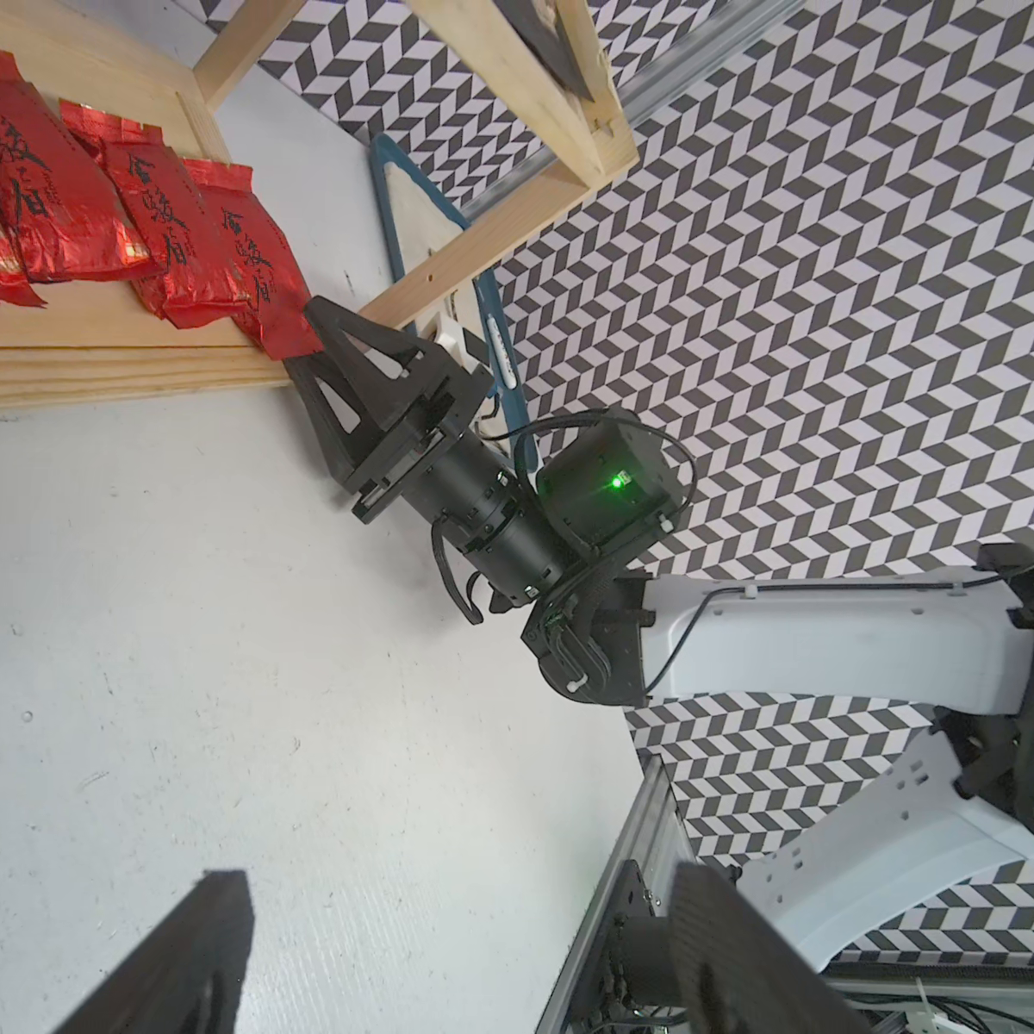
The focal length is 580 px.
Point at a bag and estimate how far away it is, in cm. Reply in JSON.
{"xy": [272, 320], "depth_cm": 32.9}
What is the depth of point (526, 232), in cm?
29.7
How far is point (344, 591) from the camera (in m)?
0.371
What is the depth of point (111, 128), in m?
0.281
